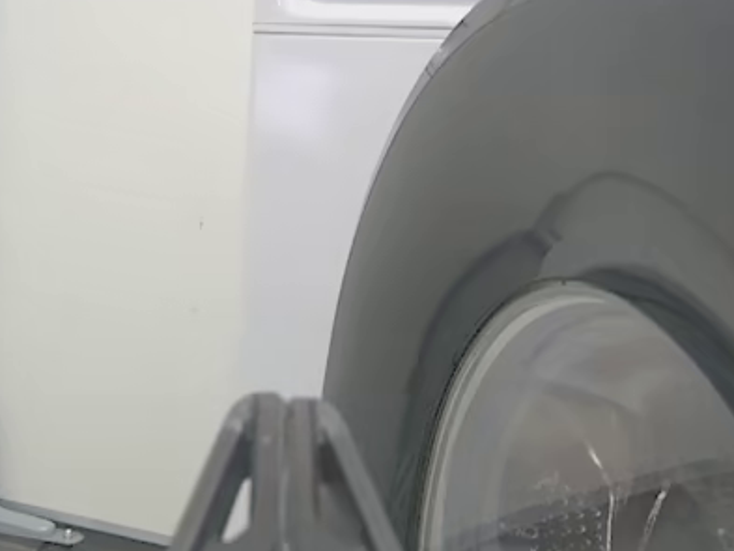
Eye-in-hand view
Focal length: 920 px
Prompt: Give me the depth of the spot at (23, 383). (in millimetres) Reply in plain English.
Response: Somewhere near 1181 mm.

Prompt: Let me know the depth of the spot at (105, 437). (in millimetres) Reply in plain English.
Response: I'd say 1161 mm.

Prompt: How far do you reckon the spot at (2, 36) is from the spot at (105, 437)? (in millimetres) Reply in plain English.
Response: It comes to 517 mm.

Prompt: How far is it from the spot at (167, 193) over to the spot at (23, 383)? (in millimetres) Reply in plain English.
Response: They're about 345 mm apart.

